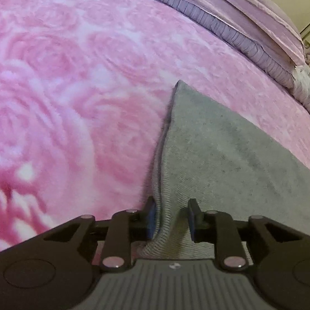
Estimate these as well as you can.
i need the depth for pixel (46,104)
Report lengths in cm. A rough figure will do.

The distance from the camera to pixel (46,104) is 17 cm.

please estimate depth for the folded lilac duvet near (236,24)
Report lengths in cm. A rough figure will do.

The distance from the camera to the folded lilac duvet near (236,24) is 56 cm.

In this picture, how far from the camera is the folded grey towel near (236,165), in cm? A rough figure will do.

The camera is separated from the folded grey towel near (236,165) by 22 cm.

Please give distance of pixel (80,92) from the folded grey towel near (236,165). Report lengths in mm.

Going straight from pixel (80,92) to the folded grey towel near (236,165) covers 189 mm.

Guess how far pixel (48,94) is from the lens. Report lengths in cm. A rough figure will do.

The distance from the camera to pixel (48,94) is 17 cm.

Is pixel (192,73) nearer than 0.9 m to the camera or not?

yes

